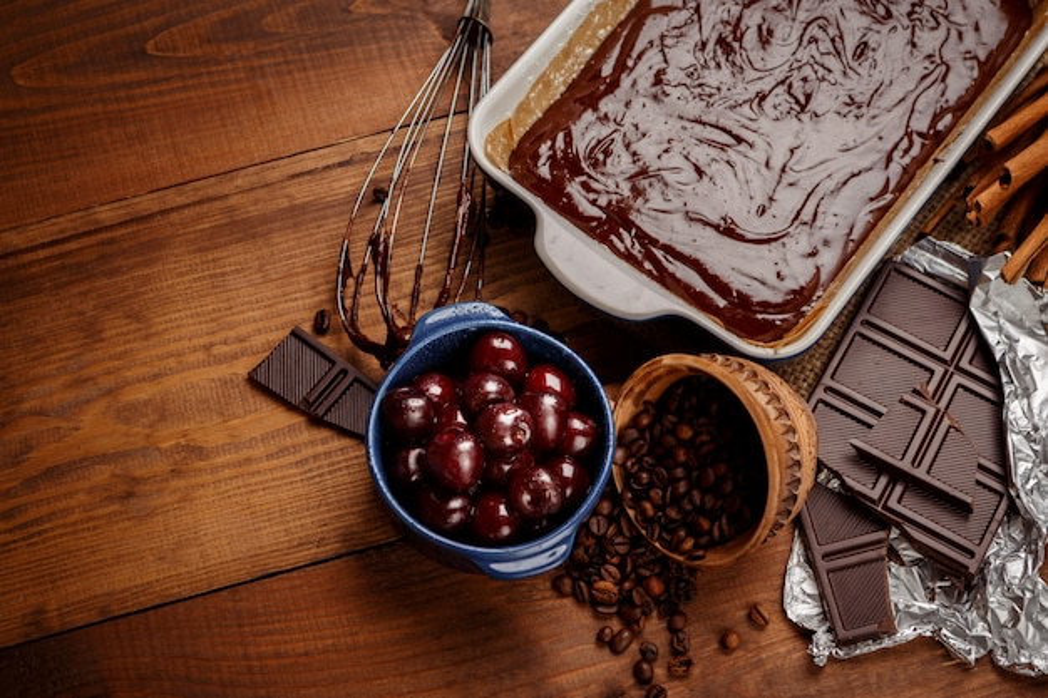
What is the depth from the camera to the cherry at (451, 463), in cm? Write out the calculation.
Opposite edges: (454, 426), (454, 492)
Physical span parallel to the image plane ≈ 2.8 cm
Span in the image = 492 - 426 = 66 px
Focal length ≈ 1460 px
Distance from the camera = focal length * physical span / span in the image = 1460 * 2.8 / 66 = 61.9 cm
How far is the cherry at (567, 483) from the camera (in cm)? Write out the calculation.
Opposite edges: (557, 455), (578, 502)
Physical span parallel to the image plane ≈ 2.2 cm
Span in the image = sqrt((578 - 557)^2 + (502 - 455)^2) = 51 px
Distance from the camera = focal length * physical span / span in the image = 1460 * 2.2 / 51 = 63.0 cm
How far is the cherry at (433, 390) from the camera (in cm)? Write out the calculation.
Opposite edges: (422, 374), (456, 402)
Physical span parallel to the image plane ≈ 2.0 cm
Span in the image = sqrt((456 - 422)^2 + (402 - 374)^2) = 44 px
Distance from the camera = focal length * physical span / span in the image = 1460 * 2.0 / 44 = 66.4 cm
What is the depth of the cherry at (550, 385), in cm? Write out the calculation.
Opposite edges: (525, 375), (575, 393)
Physical span parallel to the image plane ≈ 2.4 cm
Span in the image = sqrt((575 - 525)^2 + (393 - 375)^2) = 53 px
Distance from the camera = focal length * physical span / span in the image = 1460 * 2.4 / 53 = 66.1 cm
